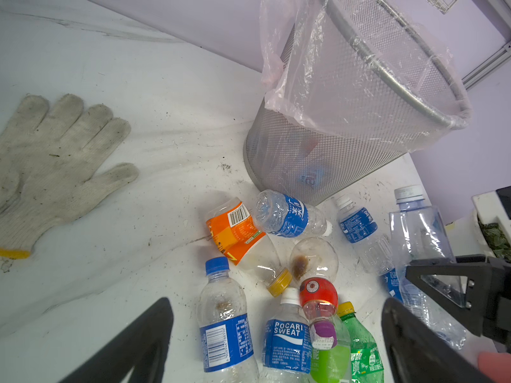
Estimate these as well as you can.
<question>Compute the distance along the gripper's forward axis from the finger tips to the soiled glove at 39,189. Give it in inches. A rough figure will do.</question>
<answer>7 inches.</answer>
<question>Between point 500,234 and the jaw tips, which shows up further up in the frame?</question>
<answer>Point 500,234.</answer>
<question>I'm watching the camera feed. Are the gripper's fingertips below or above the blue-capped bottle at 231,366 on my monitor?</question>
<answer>Above.</answer>
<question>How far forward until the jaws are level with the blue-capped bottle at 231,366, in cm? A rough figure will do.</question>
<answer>6 centimeters.</answer>
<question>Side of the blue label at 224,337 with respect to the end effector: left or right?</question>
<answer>Left.</answer>
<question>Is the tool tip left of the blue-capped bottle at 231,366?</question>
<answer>No.</answer>
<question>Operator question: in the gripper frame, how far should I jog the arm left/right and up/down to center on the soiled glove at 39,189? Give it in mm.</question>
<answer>285 millimeters to the left and 29 millimeters down.</answer>
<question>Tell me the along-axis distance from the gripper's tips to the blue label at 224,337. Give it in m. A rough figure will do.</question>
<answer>0.08 meters.</answer>
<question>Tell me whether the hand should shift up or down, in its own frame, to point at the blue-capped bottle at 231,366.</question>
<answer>Down.</answer>
